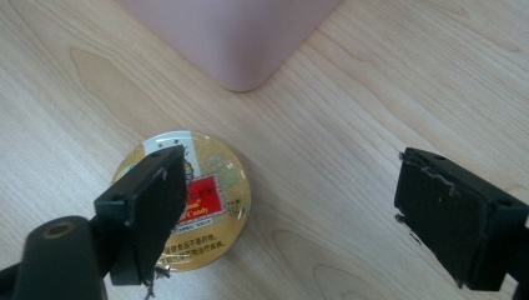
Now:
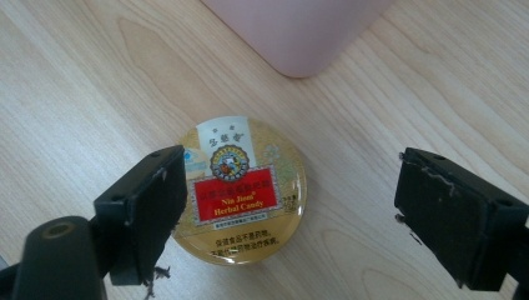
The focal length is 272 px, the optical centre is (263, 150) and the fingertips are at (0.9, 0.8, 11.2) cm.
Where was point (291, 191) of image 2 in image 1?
[234, 196]
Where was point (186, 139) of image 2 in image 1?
[133, 155]
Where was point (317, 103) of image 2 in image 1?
[262, 113]
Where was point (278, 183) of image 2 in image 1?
[222, 189]
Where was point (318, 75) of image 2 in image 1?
[262, 87]
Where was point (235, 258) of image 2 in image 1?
[184, 263]
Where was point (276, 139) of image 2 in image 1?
[218, 149]
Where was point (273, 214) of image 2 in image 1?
[218, 219]
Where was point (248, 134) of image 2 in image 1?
[192, 146]
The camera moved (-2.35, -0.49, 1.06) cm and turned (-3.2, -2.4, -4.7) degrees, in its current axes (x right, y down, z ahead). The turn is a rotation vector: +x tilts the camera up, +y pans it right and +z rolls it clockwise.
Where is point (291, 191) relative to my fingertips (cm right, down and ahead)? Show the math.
Match in image 1: (234, 196)
Lens distortion: small
Corrected for the turn = (234, 196) rotated by (3.2, 2.4, 4.7) degrees = (243, 178)
Shift in x = 243 - 291 = -48 px
Pixels from centre = 243 - 263 = -20 px
Depth = (focal length * move right - pixels from centre * move ahead) / shift = (272 * (-2.35) - (-20) * 1.06) / (-48) = (-639.2 - (-21.2)) / (-48) = -618 / (-48) = 12.9 cm
Right of the camera = (x - centre x) * depth / focal length = (291 - 263) * 12.9 / 272 = 1.3 cm
Down from the camera = (y - centre y) * depth / focal length = (191 - 150) * 12.9 / 272 = 1.9 cm
From the fingertips = (right, down, depth) - fingertips = (1.3, 1.9, 12.9) - (0.9, 0.8, 11.2) = (0.4, 1.1, 1.7) cm
Is that point where the fingertips would close? maybe
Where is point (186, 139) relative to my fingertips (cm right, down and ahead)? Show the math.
Match in image 1: (133, 155)
Lens distortion: small
Corrected for the turn = (133, 155) rotated by (3.2, 2.4, 4.7) degrees = (147, 130)
Shift in x = 147 - 186 = -39 px
Pixels from centre = 147 - 263 = -116 px
Depth = (focal length * move right - pixels from centre * move ahead) / shift = (272 * (-2.35) - (-116) * 1.06) / (-39) = (-639.2 - (-122.96)) / (-39) = -516.24 / (-39) = 13.2 cm
Right of the camera = (x - centre x) * depth / focal length = (186 - 263) * 13.2 / 272 = -3.7 cm
Down from the camera = (y - centre y) * depth / focal length = (139 - 150) * 13.2 / 272 = -0.5 cm
From the fingertips = (right, down, depth) - fingertips = (-3.7, -0.5, 13.2) - (0.9, 0.8, 11.2) = (-4.6, -1.3, 2.0) cm
Is that point where the fingertips would close? no
